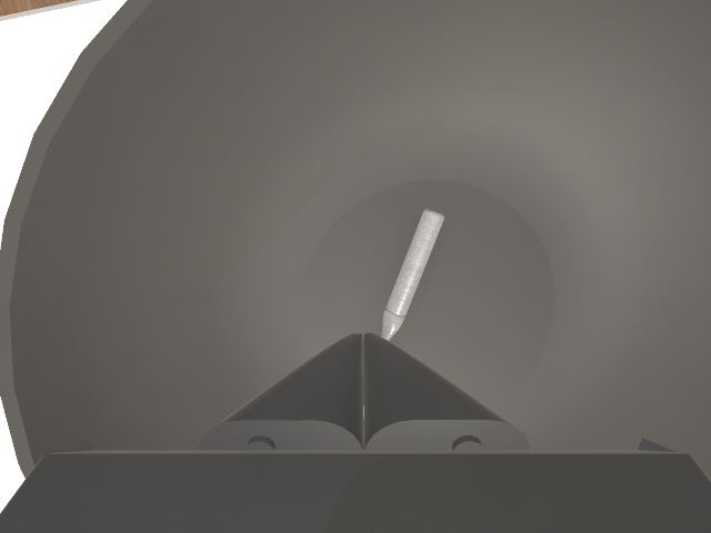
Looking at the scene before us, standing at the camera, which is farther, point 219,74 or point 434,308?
point 434,308

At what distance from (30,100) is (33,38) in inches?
0.63

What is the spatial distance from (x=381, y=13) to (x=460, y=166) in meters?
0.047

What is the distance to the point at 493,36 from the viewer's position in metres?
0.114

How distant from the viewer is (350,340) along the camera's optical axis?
11.6 centimetres

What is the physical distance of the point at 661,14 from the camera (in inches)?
4.07

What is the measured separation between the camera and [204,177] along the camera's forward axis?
0.383ft

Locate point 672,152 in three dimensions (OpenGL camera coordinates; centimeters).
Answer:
(8.4, 3.0, -12.3)

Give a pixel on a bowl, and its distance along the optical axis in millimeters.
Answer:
[312,195], 133 millimeters

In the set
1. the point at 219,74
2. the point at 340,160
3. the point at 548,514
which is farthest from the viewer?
the point at 340,160

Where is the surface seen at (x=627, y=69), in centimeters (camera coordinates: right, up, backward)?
(6.7, 4.9, -11.5)

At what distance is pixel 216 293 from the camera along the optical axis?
0.131 meters

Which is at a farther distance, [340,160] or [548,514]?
[340,160]

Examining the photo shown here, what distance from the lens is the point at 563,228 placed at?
141 millimetres

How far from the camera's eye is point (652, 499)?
6.2 cm

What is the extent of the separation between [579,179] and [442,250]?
44 mm

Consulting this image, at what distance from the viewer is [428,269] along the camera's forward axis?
141 mm

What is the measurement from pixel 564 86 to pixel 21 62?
0.475ft
